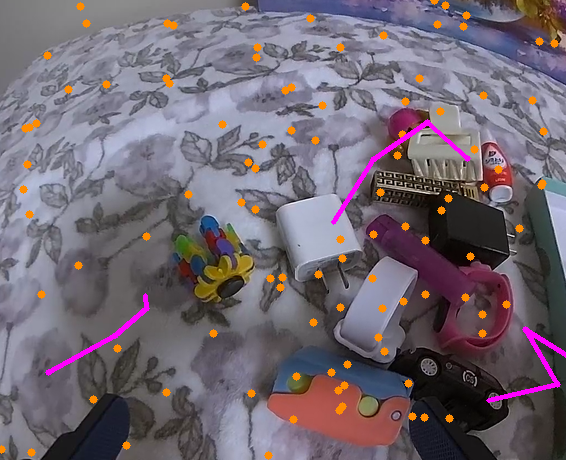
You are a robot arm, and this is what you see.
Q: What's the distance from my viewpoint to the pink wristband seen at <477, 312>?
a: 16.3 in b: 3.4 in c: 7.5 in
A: c: 7.5 in
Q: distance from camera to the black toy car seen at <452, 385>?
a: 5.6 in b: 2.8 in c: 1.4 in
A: a: 5.6 in
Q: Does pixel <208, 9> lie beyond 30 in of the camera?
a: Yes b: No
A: b: No
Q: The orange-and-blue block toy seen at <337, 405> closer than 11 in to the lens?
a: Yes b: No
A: a: Yes
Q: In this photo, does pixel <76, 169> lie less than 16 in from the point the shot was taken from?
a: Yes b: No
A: a: Yes
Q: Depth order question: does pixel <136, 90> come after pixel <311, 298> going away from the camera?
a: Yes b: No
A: a: Yes
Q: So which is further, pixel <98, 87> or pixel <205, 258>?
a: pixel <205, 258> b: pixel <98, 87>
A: b: pixel <98, 87>
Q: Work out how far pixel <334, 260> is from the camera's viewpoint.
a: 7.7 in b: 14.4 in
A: a: 7.7 in
